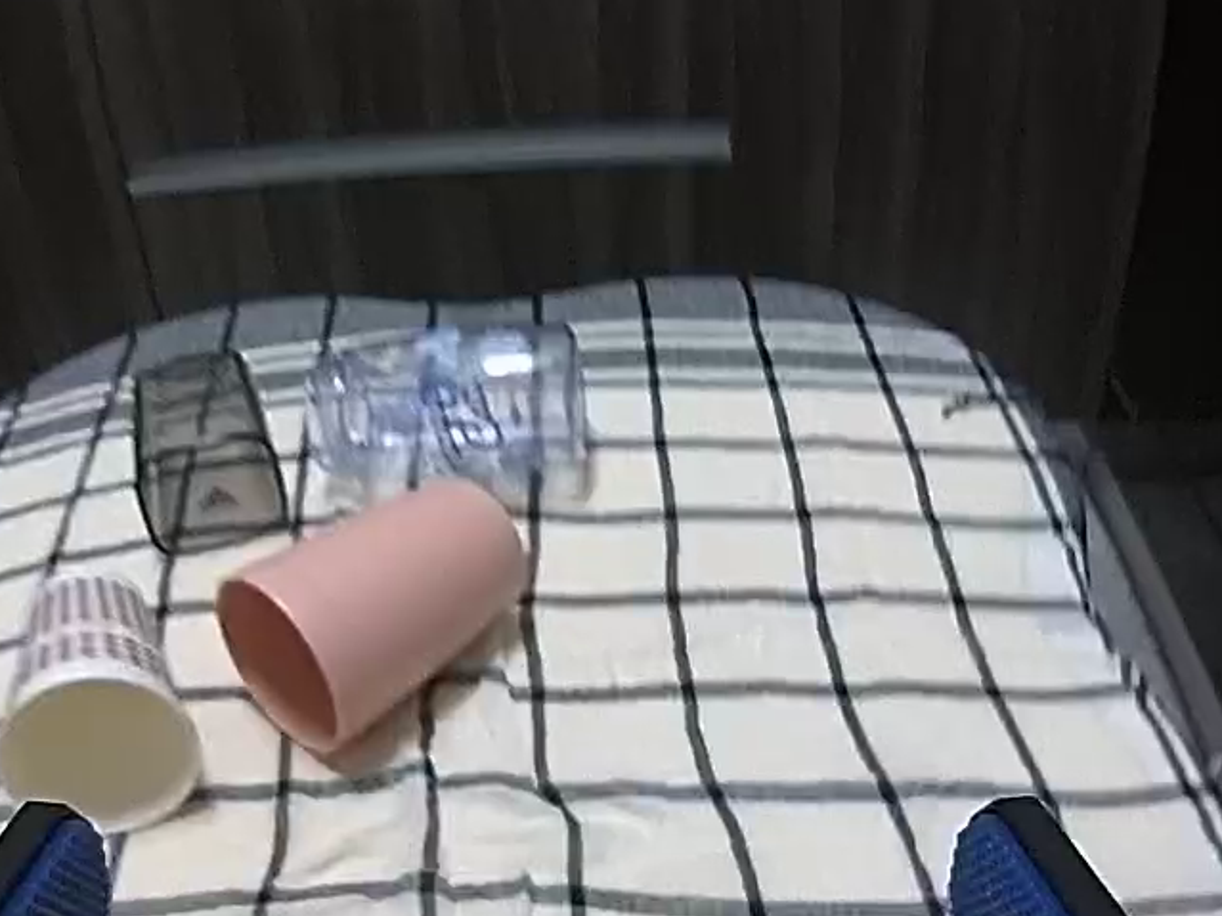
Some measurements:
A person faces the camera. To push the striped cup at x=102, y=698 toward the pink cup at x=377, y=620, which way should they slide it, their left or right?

left

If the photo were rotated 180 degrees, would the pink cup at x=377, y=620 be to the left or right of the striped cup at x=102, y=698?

left

